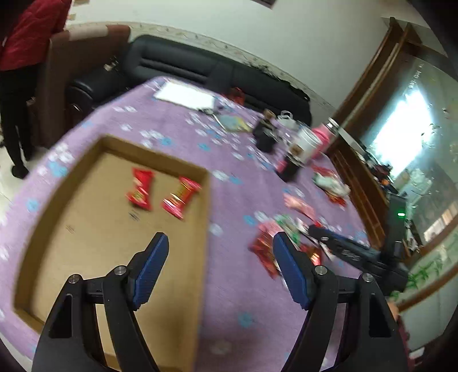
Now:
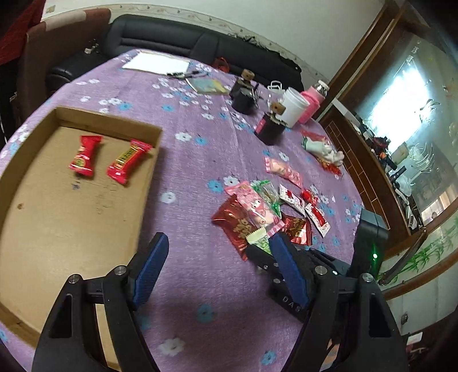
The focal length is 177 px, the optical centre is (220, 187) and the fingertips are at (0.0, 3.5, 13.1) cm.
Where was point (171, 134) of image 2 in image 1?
[211, 173]
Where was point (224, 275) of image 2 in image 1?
[259, 291]
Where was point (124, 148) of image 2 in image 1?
[175, 185]
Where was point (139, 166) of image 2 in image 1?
[190, 202]
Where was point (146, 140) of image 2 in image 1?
[193, 179]
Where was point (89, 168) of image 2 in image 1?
[146, 201]
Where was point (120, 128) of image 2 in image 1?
[169, 165]
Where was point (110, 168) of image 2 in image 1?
[166, 203]
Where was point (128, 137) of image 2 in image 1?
[176, 174]
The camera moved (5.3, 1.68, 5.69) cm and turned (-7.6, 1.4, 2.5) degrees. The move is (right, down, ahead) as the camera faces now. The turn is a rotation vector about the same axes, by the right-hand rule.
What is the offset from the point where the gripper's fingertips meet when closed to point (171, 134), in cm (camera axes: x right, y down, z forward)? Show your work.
Same point in image 1: (211, 173)
Lens distortion: too large to triangulate
Depth by eye ≈ 27.7 cm
Right of the camera ≈ -8.1 cm
Down from the camera ≈ -8.8 cm
Offset = (right, down, depth) - fingertips = (-8.1, -8.8, 27.7) - (0.0, 3.5, 13.1) = (-8.1, -12.3, 14.6) cm
Between the fingers? no
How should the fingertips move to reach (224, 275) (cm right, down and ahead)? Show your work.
Same point in image 1: (259, 291)
Lens distortion: too large to triangulate
Depth by eye ≈ 18.6 cm
Right of the camera ≈ 0.5 cm
Down from the camera ≈ 10.2 cm
Offset = (right, down, depth) - fingertips = (0.5, 10.2, 18.6) - (0.0, 3.5, 13.1) = (0.5, 6.7, 5.5) cm
Between the fingers? no
